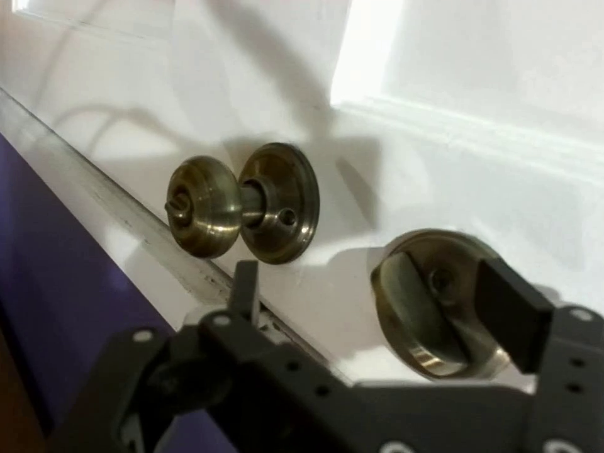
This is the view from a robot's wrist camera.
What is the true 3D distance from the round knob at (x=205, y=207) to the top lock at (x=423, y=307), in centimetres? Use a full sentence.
Measured point to point, the round knob at (x=205, y=207) and the top lock at (x=423, y=307) are 10.7 cm apart.
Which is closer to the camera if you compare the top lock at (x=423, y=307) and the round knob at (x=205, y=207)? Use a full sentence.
Of the top lock at (x=423, y=307) and the round knob at (x=205, y=207), nearest the camera position is the top lock.
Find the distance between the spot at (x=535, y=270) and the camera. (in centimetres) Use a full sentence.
Looking through the camera, the spot at (x=535, y=270) is about 16.9 cm away.
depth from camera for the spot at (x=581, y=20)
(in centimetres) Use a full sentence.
By my estimate, the spot at (x=581, y=20) is 16.7 cm from the camera.
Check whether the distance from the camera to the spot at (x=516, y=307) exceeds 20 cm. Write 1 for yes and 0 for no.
0
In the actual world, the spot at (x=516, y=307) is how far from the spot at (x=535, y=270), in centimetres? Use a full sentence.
From the spot at (x=516, y=307) to the spot at (x=535, y=270) it is 3.7 cm.
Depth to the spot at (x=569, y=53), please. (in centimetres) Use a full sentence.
The spot at (x=569, y=53) has a depth from the camera of 17.0 cm.
